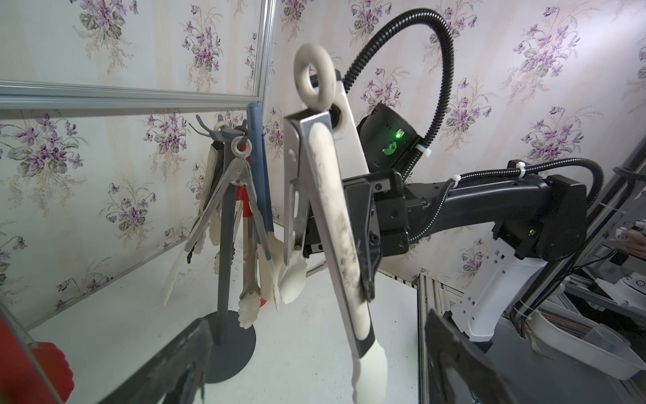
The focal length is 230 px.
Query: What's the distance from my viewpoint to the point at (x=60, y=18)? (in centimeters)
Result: Approx. 35.9 centimeters.
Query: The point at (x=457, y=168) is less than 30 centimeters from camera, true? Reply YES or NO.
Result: NO.
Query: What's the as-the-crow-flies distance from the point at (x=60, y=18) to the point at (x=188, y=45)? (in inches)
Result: Approx. 9.2 inches.
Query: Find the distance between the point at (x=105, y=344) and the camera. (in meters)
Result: Approx. 0.415 meters.
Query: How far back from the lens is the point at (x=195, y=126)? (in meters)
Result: Approx. 0.652 meters.
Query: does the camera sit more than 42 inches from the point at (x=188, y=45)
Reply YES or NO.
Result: NO.
